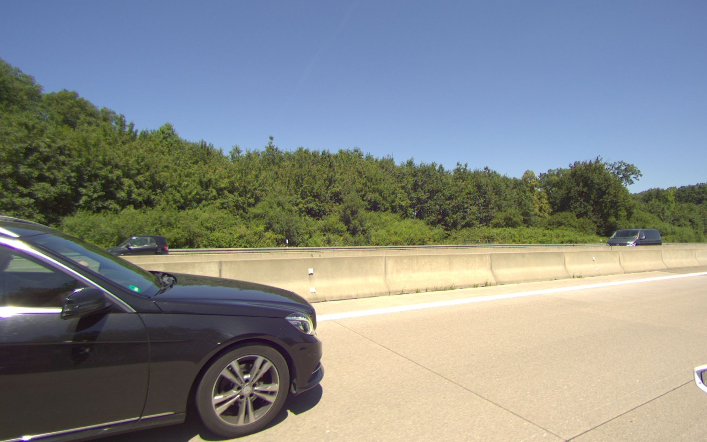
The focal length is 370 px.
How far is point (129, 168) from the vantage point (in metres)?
29.8

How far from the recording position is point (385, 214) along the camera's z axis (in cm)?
4041

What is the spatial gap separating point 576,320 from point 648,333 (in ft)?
2.96

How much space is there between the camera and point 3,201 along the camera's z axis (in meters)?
23.8

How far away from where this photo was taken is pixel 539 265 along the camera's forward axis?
11.2m

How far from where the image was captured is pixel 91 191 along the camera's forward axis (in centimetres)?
2776

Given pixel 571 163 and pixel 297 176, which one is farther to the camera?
pixel 571 163

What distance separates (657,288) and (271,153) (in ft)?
160

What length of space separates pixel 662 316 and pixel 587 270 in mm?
6324

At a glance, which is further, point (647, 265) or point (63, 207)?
point (63, 207)

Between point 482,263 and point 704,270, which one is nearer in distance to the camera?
point 482,263

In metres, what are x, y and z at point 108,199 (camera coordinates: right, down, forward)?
(-18.70, -1.56, 28.15)

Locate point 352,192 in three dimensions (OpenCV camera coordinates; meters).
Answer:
(-0.16, -2.73, 36.62)

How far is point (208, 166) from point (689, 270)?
36310mm

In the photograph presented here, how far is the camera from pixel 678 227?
2902 inches

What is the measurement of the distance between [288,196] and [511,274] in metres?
29.8

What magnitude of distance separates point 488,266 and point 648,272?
7081 mm

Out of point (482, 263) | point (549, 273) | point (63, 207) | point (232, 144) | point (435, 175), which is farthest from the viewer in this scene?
point (435, 175)

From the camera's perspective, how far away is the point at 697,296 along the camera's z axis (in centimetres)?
833

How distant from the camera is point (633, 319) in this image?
19.8ft

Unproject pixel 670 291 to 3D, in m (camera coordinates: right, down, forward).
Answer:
(7.75, 1.66, 8.93)

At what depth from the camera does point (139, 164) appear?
101ft

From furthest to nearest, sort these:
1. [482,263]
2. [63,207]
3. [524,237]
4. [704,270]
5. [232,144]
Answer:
[232,144] > [524,237] > [63,207] > [704,270] > [482,263]
